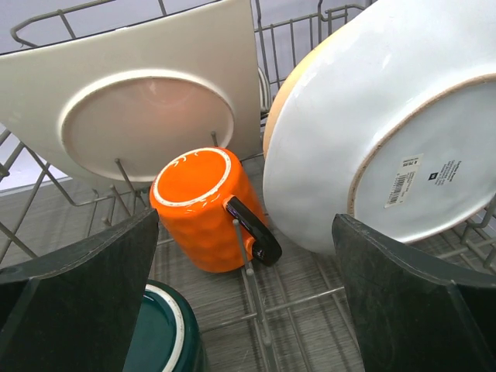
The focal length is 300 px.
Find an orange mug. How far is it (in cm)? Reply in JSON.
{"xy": [205, 205], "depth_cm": 22.9}
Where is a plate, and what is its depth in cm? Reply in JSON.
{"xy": [418, 132], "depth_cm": 16.4}
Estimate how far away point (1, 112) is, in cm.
23.2
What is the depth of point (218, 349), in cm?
26.2
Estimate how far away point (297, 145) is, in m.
0.172
